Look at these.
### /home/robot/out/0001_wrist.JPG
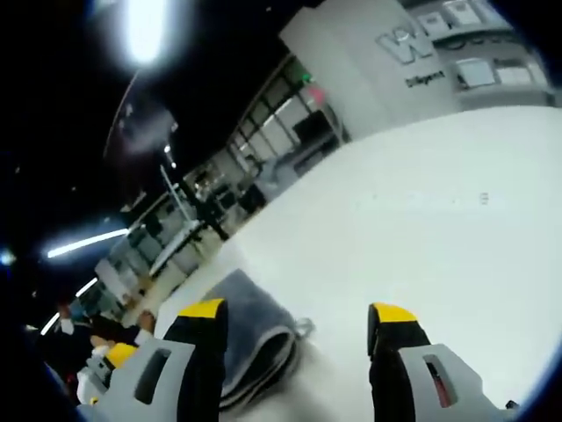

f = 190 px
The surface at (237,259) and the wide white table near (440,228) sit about 45 centimetres from each other.
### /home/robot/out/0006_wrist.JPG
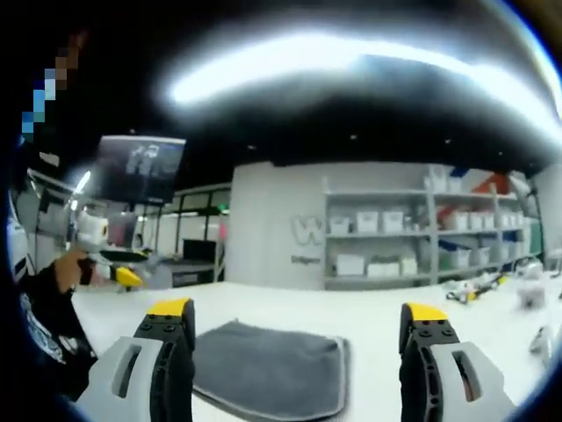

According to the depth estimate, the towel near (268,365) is 29 centimetres from the camera.
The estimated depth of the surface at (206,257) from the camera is 355 centimetres.
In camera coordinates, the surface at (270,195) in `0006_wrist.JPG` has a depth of 325 centimetres.
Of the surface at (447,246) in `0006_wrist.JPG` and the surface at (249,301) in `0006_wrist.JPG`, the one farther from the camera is the surface at (447,246) in `0006_wrist.JPG`.
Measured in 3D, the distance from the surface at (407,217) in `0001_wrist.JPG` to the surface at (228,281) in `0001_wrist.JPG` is 27 centimetres.
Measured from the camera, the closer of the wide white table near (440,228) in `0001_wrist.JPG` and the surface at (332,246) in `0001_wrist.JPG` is the wide white table near (440,228) in `0001_wrist.JPG`.
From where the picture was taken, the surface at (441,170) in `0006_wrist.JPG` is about 209 centimetres away.
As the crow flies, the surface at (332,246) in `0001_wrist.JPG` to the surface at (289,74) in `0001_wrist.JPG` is 393 centimetres.
